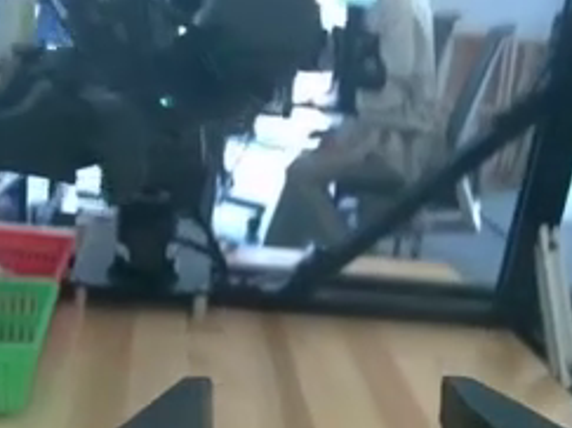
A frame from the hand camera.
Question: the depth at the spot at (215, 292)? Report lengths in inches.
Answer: 27.5 inches

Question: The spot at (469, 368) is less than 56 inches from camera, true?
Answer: Yes

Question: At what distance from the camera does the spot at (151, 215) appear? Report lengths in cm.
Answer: 68.1 centimetres

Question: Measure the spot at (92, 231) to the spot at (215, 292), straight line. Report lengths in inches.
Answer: 5.4 inches

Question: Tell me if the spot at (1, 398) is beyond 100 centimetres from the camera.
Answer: No

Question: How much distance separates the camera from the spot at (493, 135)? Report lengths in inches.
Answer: 26.9 inches

